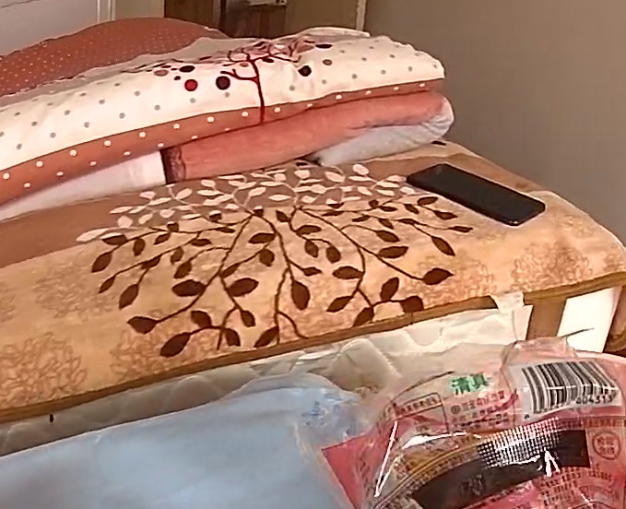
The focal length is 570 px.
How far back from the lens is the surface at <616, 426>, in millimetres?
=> I'd estimate 131 mm.
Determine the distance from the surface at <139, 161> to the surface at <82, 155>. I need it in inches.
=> Roughly 2.8 in.
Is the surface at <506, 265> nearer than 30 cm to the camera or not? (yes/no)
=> No
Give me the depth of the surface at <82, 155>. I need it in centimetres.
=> Looks like 57.3 cm.
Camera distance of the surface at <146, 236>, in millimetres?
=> Somewhere near 522 mm.
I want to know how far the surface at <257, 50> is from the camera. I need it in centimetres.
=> Its depth is about 67.6 cm.
